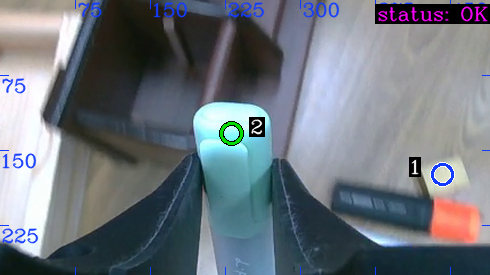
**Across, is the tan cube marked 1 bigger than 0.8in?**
Yes.

